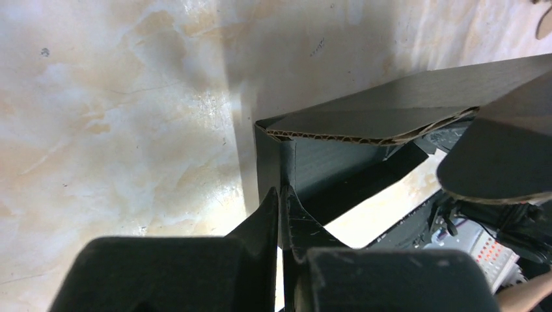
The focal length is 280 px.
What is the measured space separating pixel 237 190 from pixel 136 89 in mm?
79

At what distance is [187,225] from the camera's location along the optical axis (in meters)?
0.154

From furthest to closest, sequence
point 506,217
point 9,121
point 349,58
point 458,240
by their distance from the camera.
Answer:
point 458,240, point 506,217, point 349,58, point 9,121

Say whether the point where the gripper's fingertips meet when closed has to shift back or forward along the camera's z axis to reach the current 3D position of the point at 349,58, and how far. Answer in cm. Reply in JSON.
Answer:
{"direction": "forward", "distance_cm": 2.6}

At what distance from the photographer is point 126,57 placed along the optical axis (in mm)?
103

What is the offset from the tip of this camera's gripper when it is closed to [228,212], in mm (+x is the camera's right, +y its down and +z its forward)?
(-31, 15, 19)

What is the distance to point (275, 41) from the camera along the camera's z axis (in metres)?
0.139

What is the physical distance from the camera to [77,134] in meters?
0.104

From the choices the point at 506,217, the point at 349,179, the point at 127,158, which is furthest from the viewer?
the point at 506,217

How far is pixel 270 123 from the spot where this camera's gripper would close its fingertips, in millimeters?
37

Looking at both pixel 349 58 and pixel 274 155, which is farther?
pixel 349 58

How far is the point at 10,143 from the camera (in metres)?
0.093

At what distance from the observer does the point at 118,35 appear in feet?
0.324

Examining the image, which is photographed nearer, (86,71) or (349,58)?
(86,71)

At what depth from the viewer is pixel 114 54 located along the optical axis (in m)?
0.100

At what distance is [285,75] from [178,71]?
0.188 feet

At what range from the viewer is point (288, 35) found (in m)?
0.142

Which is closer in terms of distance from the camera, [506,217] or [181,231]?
[181,231]

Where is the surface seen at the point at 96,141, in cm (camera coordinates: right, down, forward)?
(-7.2, -0.6, 10.8)

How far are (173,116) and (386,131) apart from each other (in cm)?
8.9

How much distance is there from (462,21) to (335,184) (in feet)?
0.599

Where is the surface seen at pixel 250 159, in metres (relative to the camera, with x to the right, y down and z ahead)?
(-0.017, 0.002, 0.161)

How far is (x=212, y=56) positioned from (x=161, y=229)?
3.52 inches

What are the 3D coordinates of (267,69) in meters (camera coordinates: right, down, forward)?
(-0.006, -0.044, 0.143)

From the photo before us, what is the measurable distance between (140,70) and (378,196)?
0.249m

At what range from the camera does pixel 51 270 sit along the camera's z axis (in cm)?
11.9

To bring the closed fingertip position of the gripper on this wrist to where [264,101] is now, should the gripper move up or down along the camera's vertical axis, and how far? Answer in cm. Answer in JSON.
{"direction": "up", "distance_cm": 4.9}
